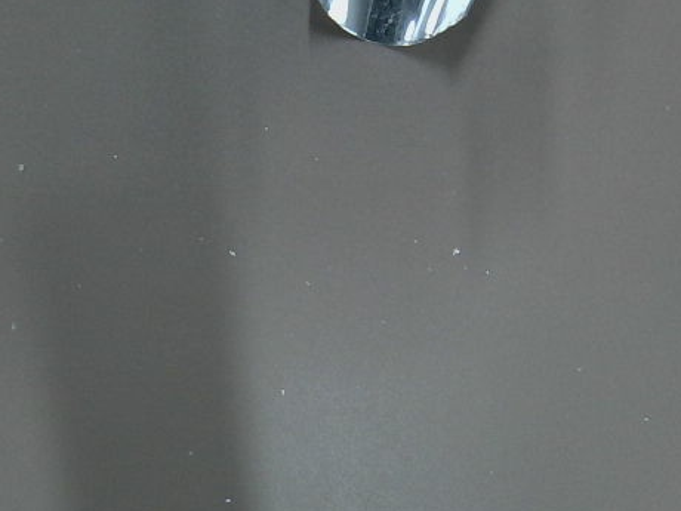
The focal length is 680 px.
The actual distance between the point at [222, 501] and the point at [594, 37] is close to 27.7 centimeters.
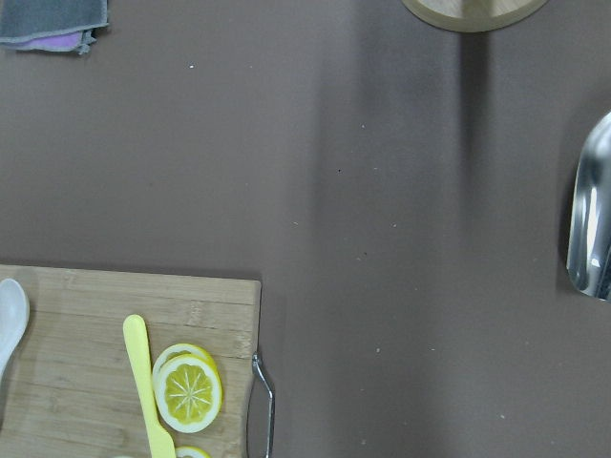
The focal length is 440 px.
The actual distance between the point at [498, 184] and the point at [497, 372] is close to 14.8 centimeters.
